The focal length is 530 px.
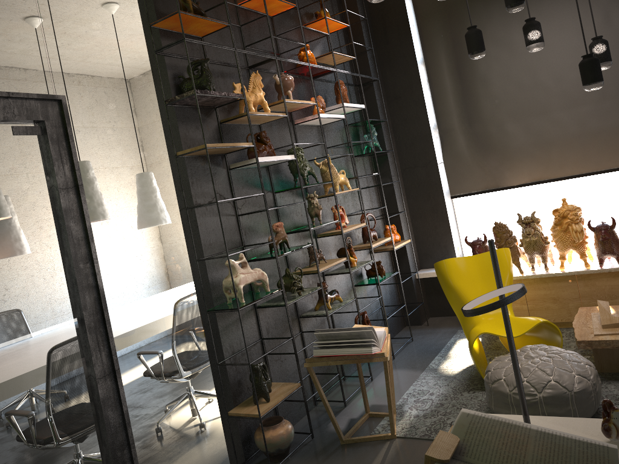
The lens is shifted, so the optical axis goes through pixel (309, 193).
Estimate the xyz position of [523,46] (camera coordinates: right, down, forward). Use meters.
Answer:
(2.14, -1.47, 5.34)

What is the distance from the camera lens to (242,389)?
3.56 metres

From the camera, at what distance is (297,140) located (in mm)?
4671

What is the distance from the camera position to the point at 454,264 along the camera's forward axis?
4.50 metres

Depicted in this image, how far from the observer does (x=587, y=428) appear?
1.59 m

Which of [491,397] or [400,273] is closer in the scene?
[491,397]

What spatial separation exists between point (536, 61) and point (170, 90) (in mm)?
3697

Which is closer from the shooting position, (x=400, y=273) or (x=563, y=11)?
(x=563, y=11)

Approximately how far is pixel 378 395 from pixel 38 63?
3.31 m

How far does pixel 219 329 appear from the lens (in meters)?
3.47

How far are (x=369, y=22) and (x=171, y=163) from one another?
353 cm

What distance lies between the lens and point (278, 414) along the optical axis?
12.5 ft

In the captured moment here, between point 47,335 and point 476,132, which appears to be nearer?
point 47,335

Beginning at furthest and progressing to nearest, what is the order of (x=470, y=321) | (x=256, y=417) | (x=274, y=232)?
(x=470, y=321) > (x=274, y=232) > (x=256, y=417)

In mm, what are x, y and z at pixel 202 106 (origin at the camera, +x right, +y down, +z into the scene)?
(-740, -605, 3707)

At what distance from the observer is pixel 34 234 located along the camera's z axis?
2.63 metres

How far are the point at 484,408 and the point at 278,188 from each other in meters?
2.98

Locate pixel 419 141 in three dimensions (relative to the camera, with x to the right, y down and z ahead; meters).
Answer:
(1.23, -0.58, 5.99)

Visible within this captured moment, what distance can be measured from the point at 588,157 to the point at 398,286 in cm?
233

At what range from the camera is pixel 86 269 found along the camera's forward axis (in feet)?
9.20

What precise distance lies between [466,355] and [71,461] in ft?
10.7

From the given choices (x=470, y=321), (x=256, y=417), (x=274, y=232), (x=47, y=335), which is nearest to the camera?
(x=47, y=335)

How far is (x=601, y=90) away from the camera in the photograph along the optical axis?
504 cm
